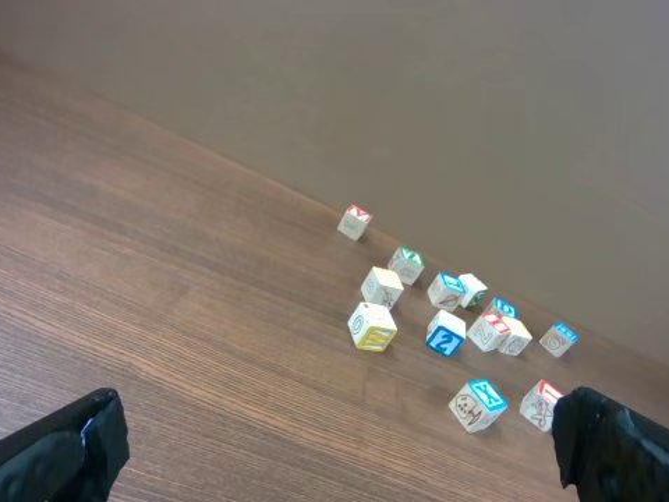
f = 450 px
How much distance separates the camera from pixel (138,46)?
[A] 33 centimetres [B] 57 centimetres [C] 19 centimetres

B

Length of the straight line joining the scatter at (446,333) and the plain brown wall at (528,127)?
[A] 20 centimetres [B] 29 centimetres [C] 14 centimetres [D] 9 centimetres

B

Camera distance of the scatter at (446,333)?
[A] 29 centimetres [B] 44 centimetres

B

Compute the depth of pixel (187,163) in camera coordinates.
[A] 26 centimetres [B] 55 centimetres

B

For this image, determine the depth of the plain brown wall at (528,127).
[A] 56 centimetres [B] 118 centimetres [C] 26 centimetres

A

depth from camera for pixel (11,410)
[A] 56 centimetres [B] 86 centimetres [C] 36 centimetres [D] 24 centimetres

D

